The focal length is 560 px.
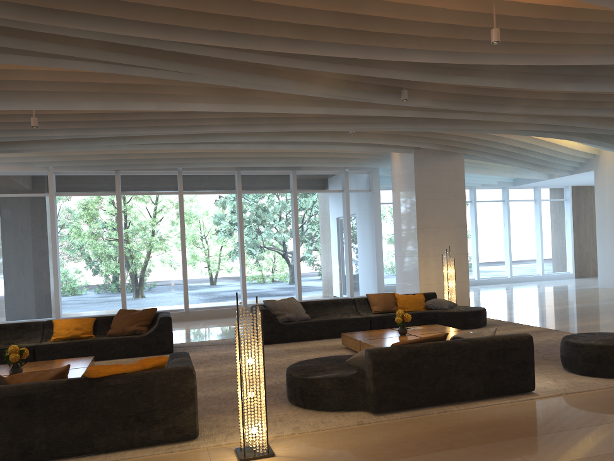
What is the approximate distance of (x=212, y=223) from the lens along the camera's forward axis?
45.0 feet

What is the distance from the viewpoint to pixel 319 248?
14.4 metres

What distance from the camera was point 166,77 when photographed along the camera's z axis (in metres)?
6.53

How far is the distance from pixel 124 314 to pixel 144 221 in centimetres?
472

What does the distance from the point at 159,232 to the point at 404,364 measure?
9.64m

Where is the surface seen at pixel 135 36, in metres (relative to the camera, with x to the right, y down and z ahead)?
(-1.56, -1.76, 5.28)

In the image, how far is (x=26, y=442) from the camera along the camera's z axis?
405 centimetres

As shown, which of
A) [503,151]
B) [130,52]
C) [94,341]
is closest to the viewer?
[130,52]

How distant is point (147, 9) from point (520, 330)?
7.18m

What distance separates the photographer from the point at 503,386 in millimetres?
5063

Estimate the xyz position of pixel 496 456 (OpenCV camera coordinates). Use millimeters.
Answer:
(1296, 1549, 3709)

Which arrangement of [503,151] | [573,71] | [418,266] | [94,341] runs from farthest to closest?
[503,151] → [418,266] → [94,341] → [573,71]

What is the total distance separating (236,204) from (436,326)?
22.5ft

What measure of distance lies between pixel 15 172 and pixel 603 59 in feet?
38.0

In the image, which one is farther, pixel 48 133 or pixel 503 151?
pixel 503 151

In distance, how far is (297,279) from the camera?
1394 cm

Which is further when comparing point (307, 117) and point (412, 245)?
point (412, 245)

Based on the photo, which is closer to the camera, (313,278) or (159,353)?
(159,353)

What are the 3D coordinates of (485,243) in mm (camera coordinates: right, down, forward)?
(6474, 467, 20021)

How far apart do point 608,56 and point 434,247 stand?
20.6 ft

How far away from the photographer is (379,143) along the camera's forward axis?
10.9 metres

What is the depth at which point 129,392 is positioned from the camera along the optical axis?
4.25m

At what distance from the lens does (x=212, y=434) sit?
453 cm
